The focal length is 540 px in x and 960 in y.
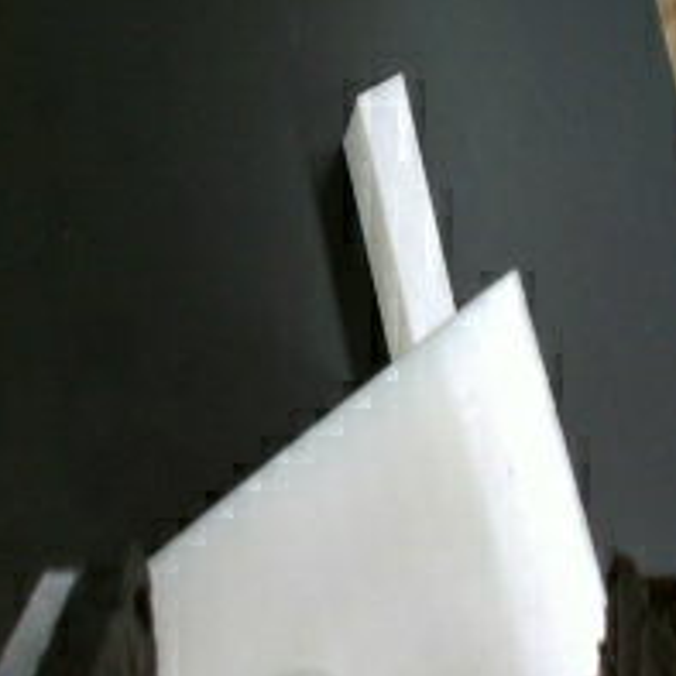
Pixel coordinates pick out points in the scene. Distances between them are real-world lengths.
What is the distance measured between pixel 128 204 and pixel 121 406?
47mm

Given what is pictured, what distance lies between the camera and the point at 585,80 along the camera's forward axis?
10.90 inches

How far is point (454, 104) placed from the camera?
261 millimetres

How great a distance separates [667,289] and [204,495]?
0.235 m

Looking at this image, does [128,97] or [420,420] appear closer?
[420,420]

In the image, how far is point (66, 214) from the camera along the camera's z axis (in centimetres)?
22.2

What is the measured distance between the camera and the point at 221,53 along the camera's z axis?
0.790ft

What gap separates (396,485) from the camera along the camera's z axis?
0.099 meters

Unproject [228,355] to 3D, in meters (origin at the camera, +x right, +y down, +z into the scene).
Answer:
(-0.046, 0.004, 0.229)

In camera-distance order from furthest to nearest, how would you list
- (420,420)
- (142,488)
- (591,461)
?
(591,461), (142,488), (420,420)

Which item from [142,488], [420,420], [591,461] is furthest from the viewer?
[591,461]

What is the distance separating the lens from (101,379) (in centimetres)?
21.8

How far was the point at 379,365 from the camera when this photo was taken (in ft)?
0.796

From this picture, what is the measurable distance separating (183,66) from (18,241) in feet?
0.251

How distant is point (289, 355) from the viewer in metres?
0.234

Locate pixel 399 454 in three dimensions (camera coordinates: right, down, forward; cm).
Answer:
(1.1, 1.2, 10.0)

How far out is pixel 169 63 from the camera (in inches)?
9.28

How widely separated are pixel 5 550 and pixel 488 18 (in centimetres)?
24.9

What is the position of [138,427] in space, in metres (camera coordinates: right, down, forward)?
(-0.080, 0.020, 0.219)

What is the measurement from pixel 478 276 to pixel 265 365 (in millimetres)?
103

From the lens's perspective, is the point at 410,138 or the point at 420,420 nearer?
the point at 420,420

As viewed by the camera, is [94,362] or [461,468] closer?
[461,468]

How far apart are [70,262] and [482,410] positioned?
0.180 metres
